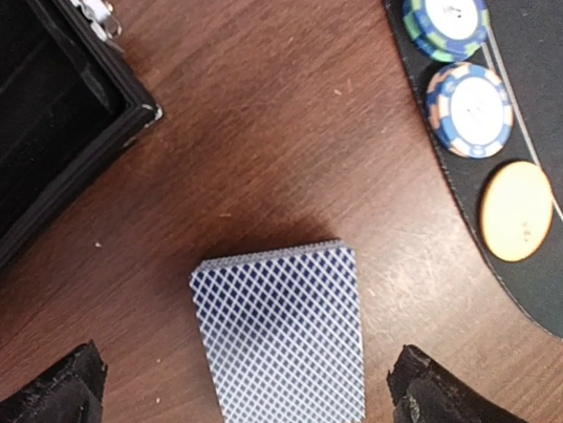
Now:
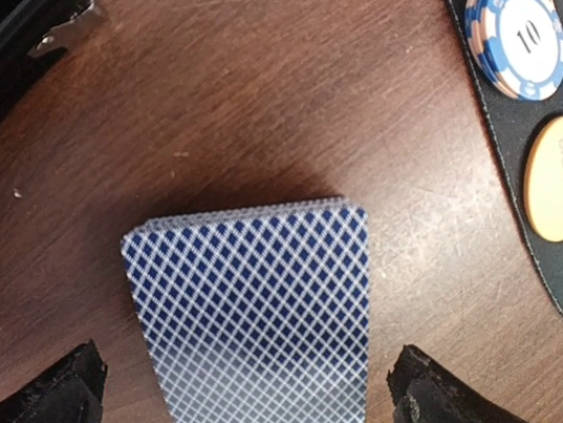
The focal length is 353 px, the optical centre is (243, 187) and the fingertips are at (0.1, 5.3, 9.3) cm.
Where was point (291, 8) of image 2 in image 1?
[299, 108]
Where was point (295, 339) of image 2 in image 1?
[310, 339]
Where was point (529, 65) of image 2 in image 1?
[477, 132]
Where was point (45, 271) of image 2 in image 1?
[119, 301]
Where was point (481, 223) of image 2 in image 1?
[447, 251]
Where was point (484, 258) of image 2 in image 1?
[453, 277]
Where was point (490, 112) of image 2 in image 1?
[448, 169]
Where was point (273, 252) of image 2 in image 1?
[292, 280]
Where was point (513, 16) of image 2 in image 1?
[462, 97]
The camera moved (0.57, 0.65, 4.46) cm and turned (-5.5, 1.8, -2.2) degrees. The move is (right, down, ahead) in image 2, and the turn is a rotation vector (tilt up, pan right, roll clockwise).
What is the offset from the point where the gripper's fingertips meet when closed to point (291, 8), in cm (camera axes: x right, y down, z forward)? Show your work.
Match in image 1: (299, 108)
Lens distortion: too large to triangulate
Depth ≈ 9.1 cm
Right of the camera ≈ 1.4 cm
Down from the camera ≈ -5.1 cm
From the fingertips = (right, down, depth) - fingertips = (1.4, -5.1, 9.1) - (0.1, 5.3, 9.3) = (1.3, -10.4, -0.2) cm
Between the fingers? no
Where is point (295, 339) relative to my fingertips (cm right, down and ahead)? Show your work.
Match in image 1: (310, 339)
Lens distortion: too large to triangulate
Depth ≈ 8.9 cm
Right of the camera ≈ 1.4 cm
Down from the camera ≈ 4.1 cm
From the fingertips = (right, down, depth) - fingertips = (1.4, 4.1, 8.9) - (0.1, 5.3, 9.3) = (1.3, -1.2, -0.4) cm
Between the fingers? maybe
